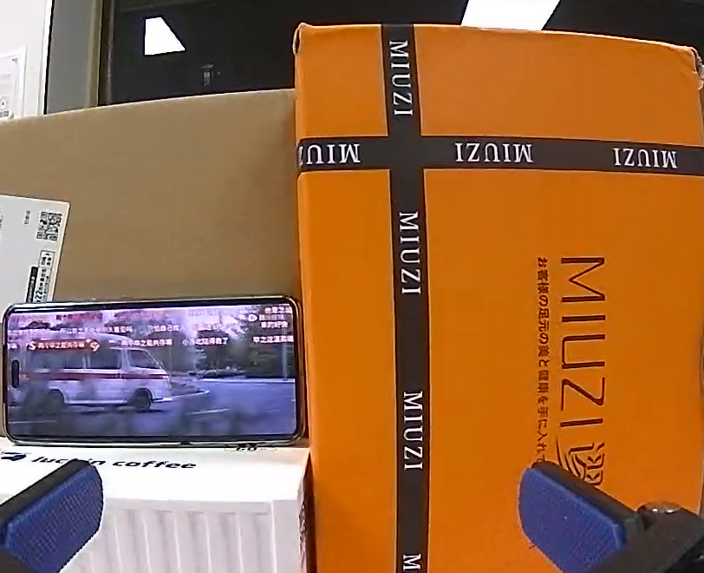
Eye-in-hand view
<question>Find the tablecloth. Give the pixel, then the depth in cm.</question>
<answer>Tablecloth not found</answer>
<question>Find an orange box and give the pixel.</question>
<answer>x=498, y=337</answer>
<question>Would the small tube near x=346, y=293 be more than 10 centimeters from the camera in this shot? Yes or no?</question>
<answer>No small tube in view</answer>
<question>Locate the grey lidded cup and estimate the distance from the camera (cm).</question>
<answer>Not in frame</answer>
